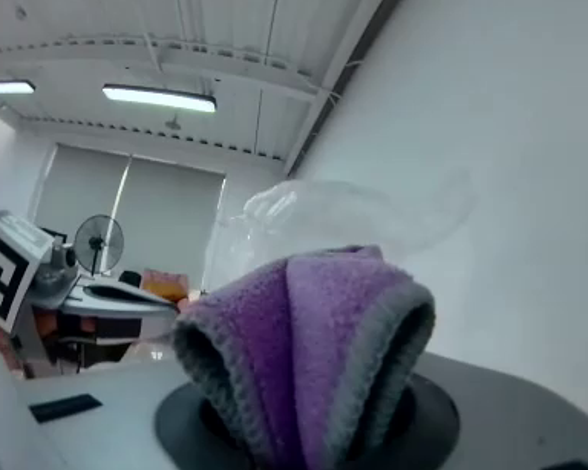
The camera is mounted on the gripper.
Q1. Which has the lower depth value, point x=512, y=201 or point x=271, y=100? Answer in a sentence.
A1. Point x=512, y=201 and point x=271, y=100 differ in depth, and the closer of them is point x=512, y=201.

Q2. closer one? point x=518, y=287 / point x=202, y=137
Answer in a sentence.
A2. Between point x=518, y=287 and point x=202, y=137, the one closer to the camera is point x=518, y=287.

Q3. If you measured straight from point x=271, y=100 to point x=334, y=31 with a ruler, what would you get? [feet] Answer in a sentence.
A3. The estimated distance from point x=334, y=31 to point x=271, y=100 is 3.6 feet.

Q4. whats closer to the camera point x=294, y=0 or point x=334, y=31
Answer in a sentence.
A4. Looking at point x=294, y=0 and point x=334, y=31, the camera sits closer to point x=294, y=0.

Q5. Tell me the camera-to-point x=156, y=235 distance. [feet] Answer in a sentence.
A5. The depth of point x=156, y=235 is 11.2 feet.

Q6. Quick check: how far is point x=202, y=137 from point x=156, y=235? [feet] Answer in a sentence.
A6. The straight-line distance between point x=202, y=137 and point x=156, y=235 is 5.5 feet.

